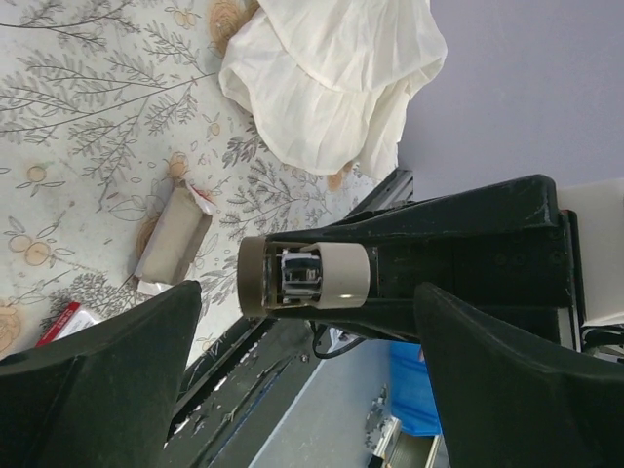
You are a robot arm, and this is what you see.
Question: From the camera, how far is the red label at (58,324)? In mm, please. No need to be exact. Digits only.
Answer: 206

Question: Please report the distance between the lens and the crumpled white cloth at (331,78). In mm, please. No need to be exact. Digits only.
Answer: 378

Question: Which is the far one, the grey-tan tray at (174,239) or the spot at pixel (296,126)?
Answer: spot at pixel (296,126)

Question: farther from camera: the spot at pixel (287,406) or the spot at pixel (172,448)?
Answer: spot at pixel (287,406)

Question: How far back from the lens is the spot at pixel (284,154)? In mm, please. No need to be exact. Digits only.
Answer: 370

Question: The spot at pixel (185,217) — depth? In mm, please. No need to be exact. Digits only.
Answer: 279

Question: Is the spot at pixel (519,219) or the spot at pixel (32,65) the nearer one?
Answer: spot at pixel (519,219)

